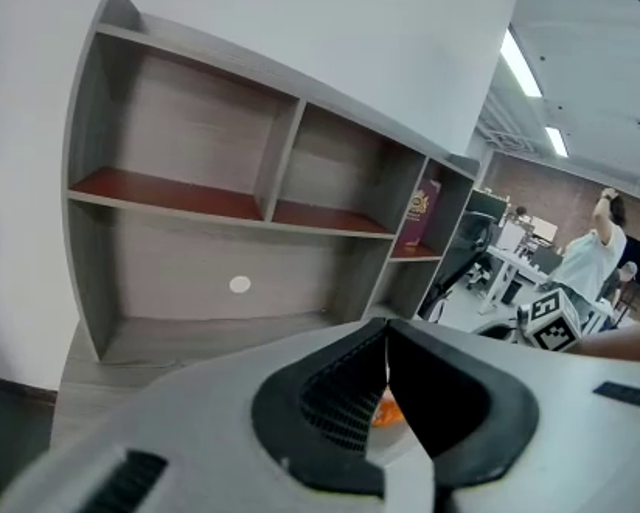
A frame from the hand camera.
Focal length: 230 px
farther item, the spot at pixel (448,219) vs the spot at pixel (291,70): spot at pixel (448,219)
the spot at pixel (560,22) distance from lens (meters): 0.596
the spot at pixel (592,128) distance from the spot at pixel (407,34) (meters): 3.925
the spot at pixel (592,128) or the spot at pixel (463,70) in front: spot at pixel (463,70)
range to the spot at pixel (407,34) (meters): 0.382
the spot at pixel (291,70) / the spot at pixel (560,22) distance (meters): 2.320
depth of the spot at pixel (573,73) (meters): 0.998
